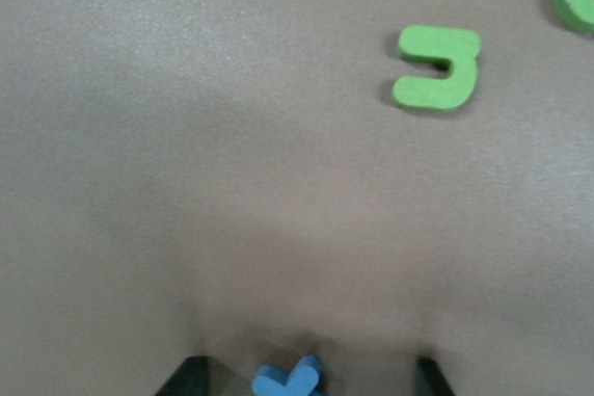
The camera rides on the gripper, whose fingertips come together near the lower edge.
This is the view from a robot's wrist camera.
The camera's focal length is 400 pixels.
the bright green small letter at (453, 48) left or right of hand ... Right.
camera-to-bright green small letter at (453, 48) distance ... 11.8 centimetres.
